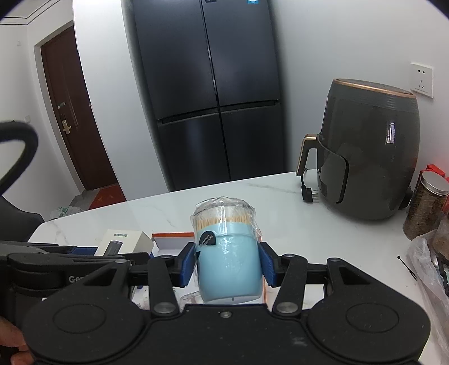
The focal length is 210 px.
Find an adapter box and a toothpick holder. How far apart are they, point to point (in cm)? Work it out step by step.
Adapter box: at (123, 241), depth ≈ 18.9 cm
Toothpick holder: at (229, 267), depth ≈ 11.1 cm
Offset across the image ≈ 10.4 cm
Depth offset = 18.9 − 11.1 = 7.8 cm
Distance = √(offset across the image² + depth offset²) = √(10.4² + 7.8²) = 13.0 cm
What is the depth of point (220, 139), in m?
1.307
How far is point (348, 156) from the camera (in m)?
0.356
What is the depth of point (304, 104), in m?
1.022
